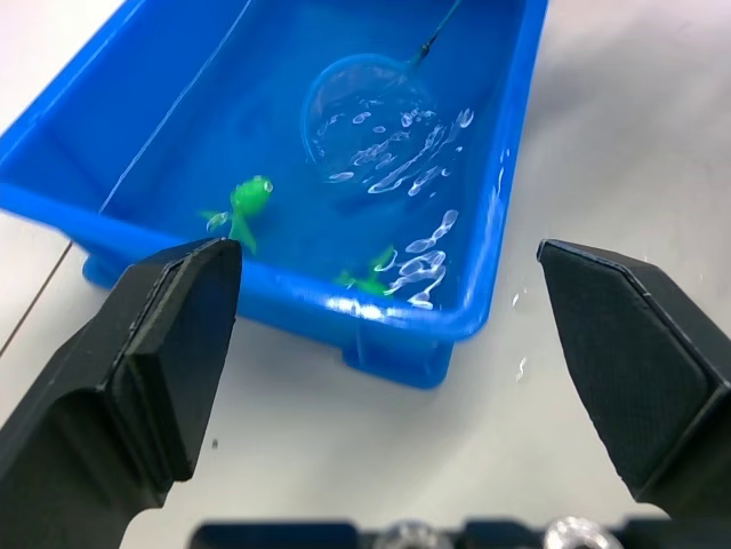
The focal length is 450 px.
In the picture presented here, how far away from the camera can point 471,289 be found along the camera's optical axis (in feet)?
0.504

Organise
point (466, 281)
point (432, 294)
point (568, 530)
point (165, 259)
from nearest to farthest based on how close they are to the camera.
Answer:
point (568, 530) < point (165, 259) < point (466, 281) < point (432, 294)

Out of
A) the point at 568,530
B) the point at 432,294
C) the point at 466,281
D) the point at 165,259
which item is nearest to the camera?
the point at 568,530

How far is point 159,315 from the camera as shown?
6.2cm

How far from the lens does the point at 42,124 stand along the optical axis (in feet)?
0.604

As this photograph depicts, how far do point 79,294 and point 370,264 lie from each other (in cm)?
15.4

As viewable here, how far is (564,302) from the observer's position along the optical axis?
8.9 cm

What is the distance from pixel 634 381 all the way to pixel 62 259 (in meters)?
0.268

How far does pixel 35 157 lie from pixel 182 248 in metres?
0.155

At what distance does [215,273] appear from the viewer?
0.079 meters

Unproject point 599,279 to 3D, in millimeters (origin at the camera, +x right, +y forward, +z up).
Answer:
(41, 76, -1)

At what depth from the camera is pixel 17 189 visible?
17.5cm

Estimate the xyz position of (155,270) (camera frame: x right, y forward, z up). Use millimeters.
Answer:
(-33, 71, 0)

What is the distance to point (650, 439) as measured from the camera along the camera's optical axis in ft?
0.215

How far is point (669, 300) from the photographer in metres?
0.066

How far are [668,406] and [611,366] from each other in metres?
0.013

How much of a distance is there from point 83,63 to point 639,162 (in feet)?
1.041

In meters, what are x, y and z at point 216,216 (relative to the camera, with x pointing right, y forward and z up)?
(-0.075, 0.230, 0.028)

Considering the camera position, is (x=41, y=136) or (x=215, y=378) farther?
(x=41, y=136)

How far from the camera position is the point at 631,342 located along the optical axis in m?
0.069

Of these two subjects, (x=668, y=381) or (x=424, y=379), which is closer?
(x=668, y=381)

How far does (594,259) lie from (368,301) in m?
0.085

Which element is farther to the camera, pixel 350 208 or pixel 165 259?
pixel 350 208
